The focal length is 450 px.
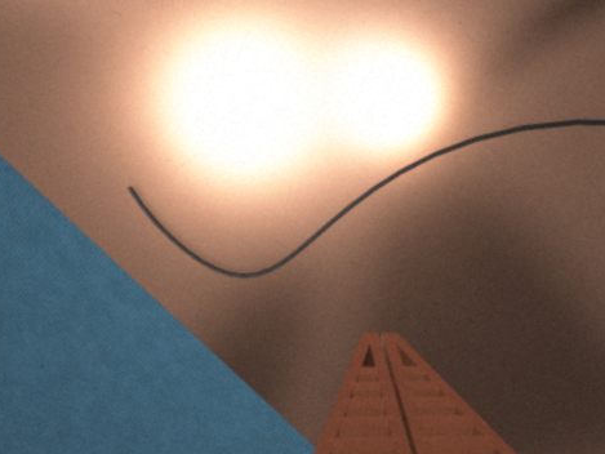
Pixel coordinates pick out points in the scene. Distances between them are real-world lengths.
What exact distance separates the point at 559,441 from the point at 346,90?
0.305 m

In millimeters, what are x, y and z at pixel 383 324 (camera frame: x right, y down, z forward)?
(60, 72, 329)

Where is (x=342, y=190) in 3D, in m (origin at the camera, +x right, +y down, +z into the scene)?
(0.027, -0.024, 0.305)

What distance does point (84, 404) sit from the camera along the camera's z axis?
5.620 feet

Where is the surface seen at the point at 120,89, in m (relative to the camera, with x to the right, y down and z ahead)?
(-0.121, -0.091, 0.314)

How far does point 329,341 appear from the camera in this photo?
34.2 cm

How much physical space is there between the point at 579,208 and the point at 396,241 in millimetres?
115

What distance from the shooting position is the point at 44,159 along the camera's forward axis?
0.341m

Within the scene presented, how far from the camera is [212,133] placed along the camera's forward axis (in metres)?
0.311

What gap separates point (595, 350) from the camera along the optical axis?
0.304 meters

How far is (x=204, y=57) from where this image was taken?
29.7cm

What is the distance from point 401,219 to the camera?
0.303m

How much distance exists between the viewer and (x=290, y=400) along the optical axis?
1.201ft

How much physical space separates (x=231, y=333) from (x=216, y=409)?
1.393 m

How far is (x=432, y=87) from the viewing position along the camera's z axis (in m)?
0.275
